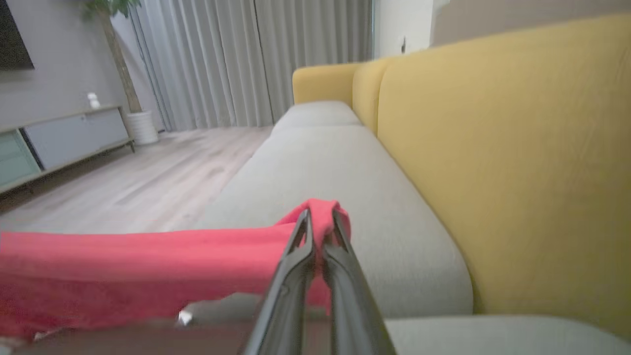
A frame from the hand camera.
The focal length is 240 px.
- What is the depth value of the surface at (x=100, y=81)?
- It's 96 in away.
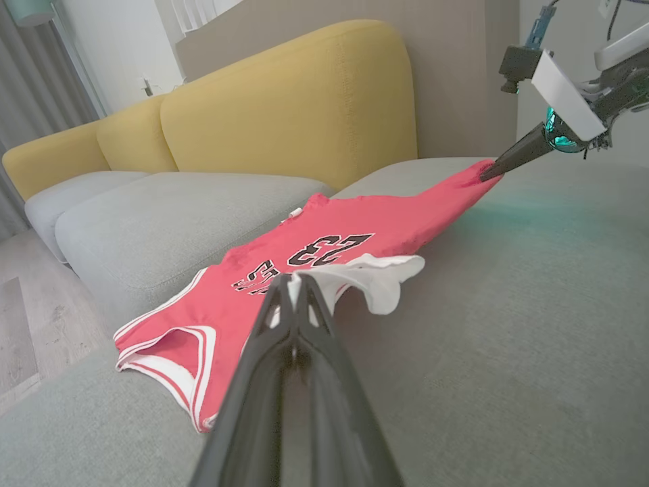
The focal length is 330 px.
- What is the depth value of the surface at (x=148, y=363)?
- It's 12 in away.
